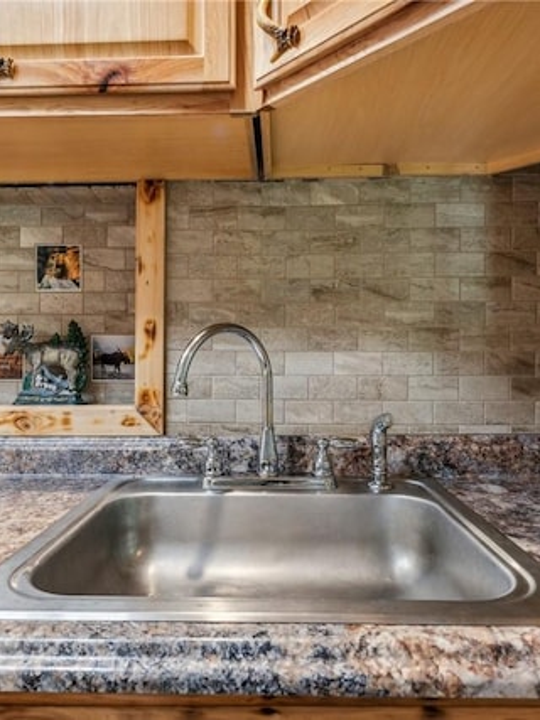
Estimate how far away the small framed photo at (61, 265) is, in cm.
131.9
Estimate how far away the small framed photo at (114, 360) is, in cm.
131.5
